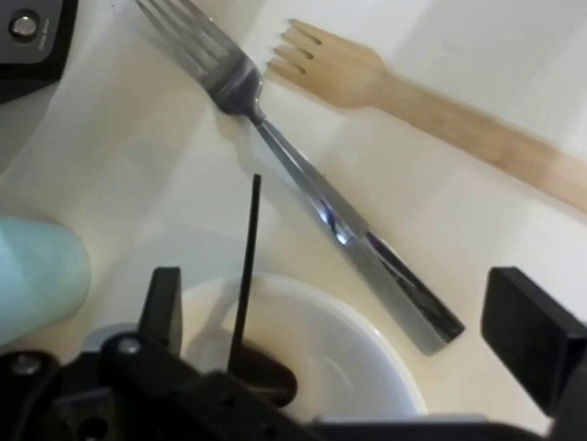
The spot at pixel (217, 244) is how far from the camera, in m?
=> 0.267
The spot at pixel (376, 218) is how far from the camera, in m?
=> 0.242
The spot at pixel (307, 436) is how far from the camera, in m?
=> 0.083
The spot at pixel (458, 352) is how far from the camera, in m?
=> 0.231
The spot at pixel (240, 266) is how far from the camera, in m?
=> 0.262
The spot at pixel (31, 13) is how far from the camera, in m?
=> 0.281
